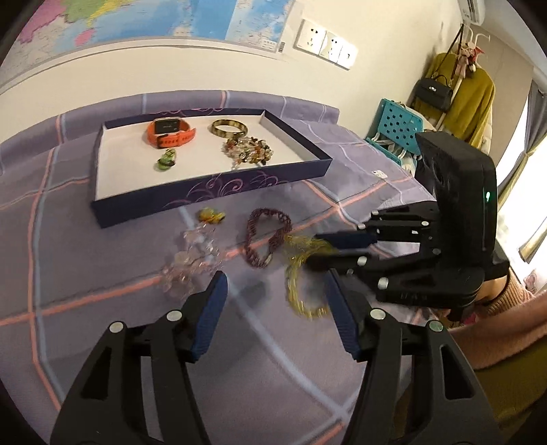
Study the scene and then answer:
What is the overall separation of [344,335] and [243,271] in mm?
100

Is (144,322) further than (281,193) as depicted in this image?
No

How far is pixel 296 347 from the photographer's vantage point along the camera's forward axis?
128 millimetres

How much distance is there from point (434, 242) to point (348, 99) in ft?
2.29

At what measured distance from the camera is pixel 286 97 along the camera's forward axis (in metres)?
0.48

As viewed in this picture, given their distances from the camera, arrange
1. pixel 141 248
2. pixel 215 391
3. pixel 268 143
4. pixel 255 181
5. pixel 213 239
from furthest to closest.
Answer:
pixel 268 143 > pixel 255 181 > pixel 213 239 > pixel 141 248 > pixel 215 391

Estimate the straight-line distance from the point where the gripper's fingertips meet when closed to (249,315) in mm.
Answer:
37

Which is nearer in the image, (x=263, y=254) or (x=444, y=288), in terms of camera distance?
(x=444, y=288)

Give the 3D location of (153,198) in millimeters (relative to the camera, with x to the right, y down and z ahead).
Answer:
(-105, -19, 160)

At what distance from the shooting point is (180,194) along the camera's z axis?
17.6 cm

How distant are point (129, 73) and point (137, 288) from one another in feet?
1.19

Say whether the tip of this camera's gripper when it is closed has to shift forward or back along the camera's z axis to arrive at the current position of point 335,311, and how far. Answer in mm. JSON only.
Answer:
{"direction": "back", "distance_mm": 36}

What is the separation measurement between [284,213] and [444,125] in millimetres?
1228

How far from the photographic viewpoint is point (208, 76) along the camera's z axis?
0.34 meters

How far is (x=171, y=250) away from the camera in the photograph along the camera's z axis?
0.15m

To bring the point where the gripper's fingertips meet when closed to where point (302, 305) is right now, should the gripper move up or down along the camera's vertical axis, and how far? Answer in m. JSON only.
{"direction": "down", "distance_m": 0.031}

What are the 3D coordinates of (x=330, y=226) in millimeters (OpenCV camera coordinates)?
(61, 6, 230)

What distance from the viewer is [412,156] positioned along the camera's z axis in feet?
2.87

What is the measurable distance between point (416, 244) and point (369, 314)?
0.25 meters

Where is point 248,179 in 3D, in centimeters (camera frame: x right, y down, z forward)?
(-2.8, -4.3, 21.8)

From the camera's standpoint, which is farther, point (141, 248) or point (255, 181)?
point (255, 181)

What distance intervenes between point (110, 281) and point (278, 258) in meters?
0.14

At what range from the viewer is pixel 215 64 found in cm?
32.5

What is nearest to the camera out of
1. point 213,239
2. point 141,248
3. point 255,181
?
point 141,248

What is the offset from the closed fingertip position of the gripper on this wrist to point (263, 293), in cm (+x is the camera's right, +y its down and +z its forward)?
(-0.9, 2.0, 2.3)

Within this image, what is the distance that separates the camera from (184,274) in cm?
14.3

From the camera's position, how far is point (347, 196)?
28.5 cm
